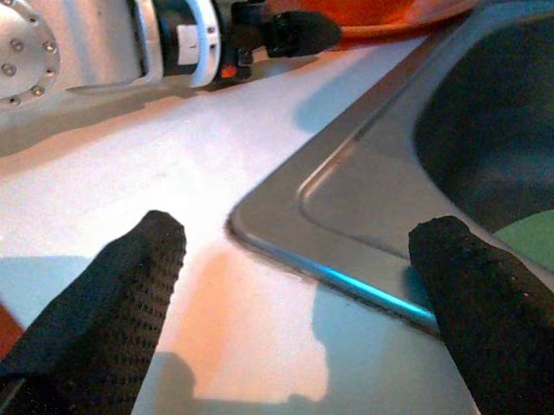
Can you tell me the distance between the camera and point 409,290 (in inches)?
3.87

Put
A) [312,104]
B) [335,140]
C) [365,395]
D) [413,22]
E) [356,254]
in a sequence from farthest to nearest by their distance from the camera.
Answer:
[413,22]
[312,104]
[335,140]
[356,254]
[365,395]

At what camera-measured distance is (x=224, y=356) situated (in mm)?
96

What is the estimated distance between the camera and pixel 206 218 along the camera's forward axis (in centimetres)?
13.7

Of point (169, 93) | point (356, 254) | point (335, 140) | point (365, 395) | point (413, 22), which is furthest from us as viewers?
point (413, 22)

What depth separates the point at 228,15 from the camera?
0.209 meters

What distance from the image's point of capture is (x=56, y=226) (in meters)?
0.148

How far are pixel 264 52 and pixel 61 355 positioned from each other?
0.233 metres

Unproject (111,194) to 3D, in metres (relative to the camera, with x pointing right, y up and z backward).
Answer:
(-0.076, 0.002, -0.160)

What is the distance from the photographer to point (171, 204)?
0.148 metres

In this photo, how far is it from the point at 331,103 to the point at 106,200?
0.422 ft

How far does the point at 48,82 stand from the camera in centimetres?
17.4

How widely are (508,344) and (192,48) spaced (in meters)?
0.209

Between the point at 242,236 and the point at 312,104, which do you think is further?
the point at 312,104

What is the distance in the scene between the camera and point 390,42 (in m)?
0.267

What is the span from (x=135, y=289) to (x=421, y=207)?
0.319 ft

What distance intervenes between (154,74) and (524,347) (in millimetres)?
214

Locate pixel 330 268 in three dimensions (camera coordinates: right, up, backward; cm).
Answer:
(1.7, -2.1, -10.7)

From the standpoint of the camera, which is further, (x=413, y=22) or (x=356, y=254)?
(x=413, y=22)

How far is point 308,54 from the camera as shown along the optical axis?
24.6 cm

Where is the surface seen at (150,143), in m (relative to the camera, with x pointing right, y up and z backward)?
(-0.069, 0.031, -0.191)

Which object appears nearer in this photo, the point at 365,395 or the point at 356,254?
the point at 365,395
